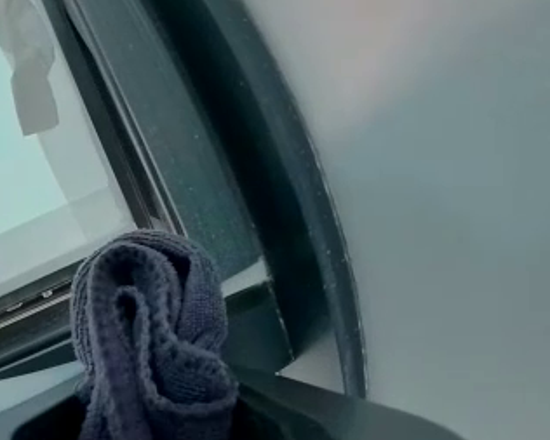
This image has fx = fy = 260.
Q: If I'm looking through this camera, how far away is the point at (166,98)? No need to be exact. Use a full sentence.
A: The point at (166,98) appears at a camera distance of 4 in.
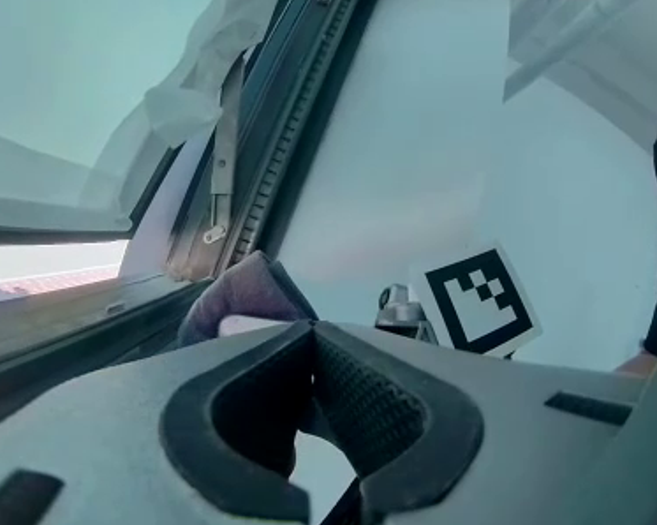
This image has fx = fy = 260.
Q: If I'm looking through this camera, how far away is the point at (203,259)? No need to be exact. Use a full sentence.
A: The point at (203,259) appears at a camera distance of 13 in.
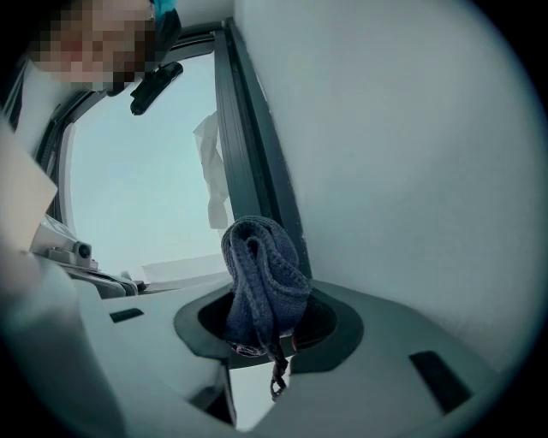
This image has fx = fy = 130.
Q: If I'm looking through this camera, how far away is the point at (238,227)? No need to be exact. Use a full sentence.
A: The point at (238,227) appears at a camera distance of 4 in.
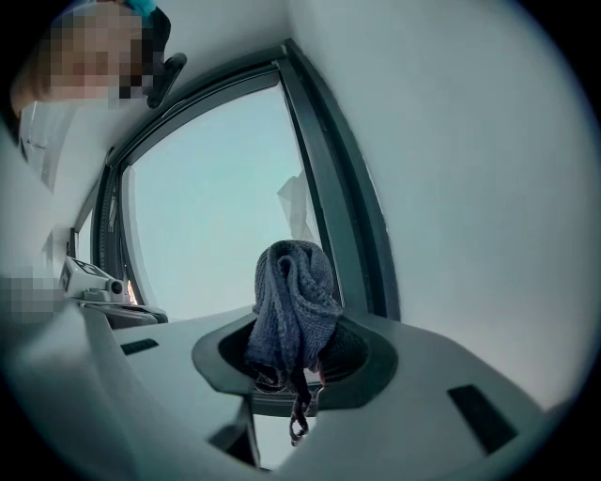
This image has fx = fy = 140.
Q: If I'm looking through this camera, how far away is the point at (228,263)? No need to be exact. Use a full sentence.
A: The point at (228,263) appears at a camera distance of 14 in.
